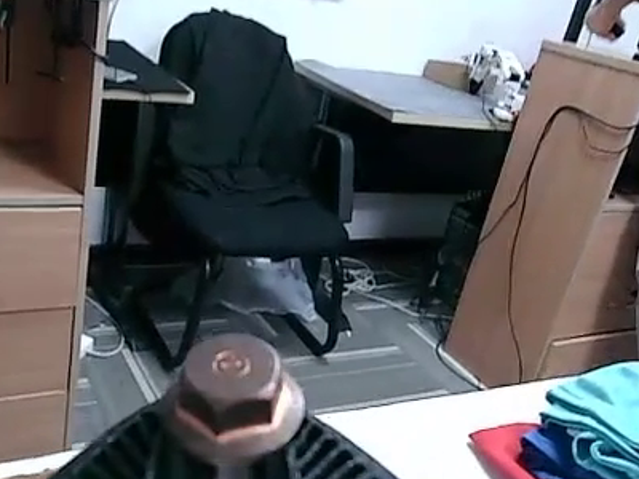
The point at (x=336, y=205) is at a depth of 2079 mm.
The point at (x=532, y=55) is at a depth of 2734 mm.
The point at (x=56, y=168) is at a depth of 1239 mm.
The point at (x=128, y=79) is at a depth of 1531 mm.
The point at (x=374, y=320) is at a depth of 2391 mm.
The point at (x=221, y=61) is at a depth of 1939 mm.
